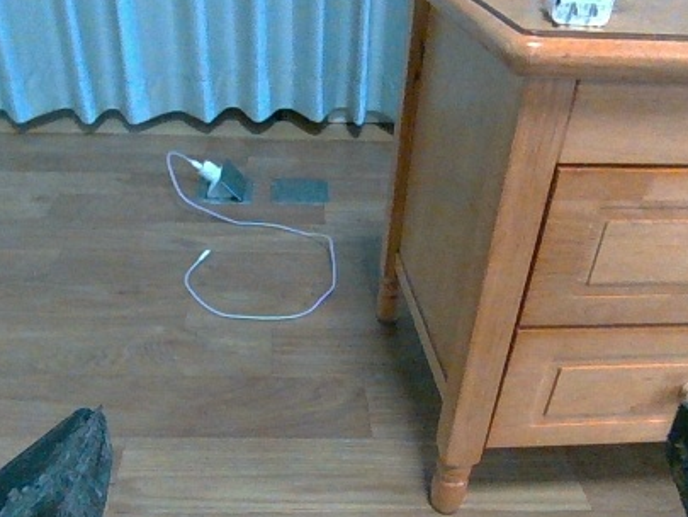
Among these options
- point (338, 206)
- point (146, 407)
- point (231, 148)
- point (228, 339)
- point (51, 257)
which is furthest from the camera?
point (231, 148)

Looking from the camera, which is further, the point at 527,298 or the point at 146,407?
the point at 146,407

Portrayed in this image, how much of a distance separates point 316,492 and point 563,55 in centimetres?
52.4

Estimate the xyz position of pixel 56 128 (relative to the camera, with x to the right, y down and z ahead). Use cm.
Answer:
(-71.5, -32.3, 167.1)

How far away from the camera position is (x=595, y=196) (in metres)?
0.530

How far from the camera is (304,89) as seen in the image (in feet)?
5.508

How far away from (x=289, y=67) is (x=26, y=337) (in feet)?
3.157

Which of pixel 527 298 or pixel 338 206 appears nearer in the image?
pixel 527 298

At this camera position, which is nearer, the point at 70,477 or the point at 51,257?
the point at 70,477

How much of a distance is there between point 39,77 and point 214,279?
2.758ft

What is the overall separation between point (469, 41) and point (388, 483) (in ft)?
1.570

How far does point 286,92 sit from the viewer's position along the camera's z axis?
169.0 centimetres

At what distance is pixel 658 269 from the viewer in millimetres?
575

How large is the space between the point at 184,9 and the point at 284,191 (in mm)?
511

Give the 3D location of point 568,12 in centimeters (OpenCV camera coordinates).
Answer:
(14.9, -16.3, 46.9)

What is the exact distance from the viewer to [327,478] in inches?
30.22

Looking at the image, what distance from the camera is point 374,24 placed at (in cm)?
160.1

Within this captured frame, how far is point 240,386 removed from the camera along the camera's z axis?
898 mm

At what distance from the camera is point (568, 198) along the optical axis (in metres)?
0.528

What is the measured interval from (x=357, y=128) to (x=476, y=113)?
119.0 centimetres

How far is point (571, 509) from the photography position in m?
0.747

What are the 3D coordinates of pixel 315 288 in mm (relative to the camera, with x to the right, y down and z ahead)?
(-48, 50, 1117)

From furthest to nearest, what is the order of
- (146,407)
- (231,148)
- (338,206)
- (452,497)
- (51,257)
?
(231,148) > (338,206) > (51,257) > (146,407) > (452,497)
